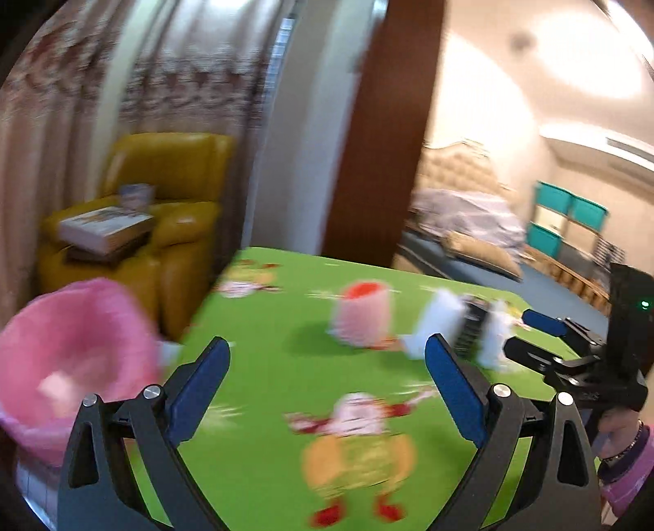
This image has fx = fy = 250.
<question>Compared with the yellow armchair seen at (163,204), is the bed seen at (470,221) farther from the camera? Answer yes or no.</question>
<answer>Yes</answer>
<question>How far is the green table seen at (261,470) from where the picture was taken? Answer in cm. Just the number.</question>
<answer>15.1</answer>
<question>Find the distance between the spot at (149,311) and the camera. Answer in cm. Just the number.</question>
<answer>72.8</answer>
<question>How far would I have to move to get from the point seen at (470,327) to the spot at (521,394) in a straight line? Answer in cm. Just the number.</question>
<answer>14.7</answer>
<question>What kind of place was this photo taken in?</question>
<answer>Inside a home</answer>
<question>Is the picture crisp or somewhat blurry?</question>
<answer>Somewhat blurry</answer>
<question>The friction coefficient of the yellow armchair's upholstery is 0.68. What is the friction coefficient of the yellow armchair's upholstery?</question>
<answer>The friction coefficient of the armchair's upholstery is 0.68.</answer>
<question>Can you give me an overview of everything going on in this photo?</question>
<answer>Dark gripper jaws with blue pads reach over a table with a bright, cartoon-patterned top that holds a few small items. A pink-lined bin and a yellow armchair are on the left, and a bed is visible in the room on the right. A person's hand and sleeve show at the right edge, near another black device.</answer>
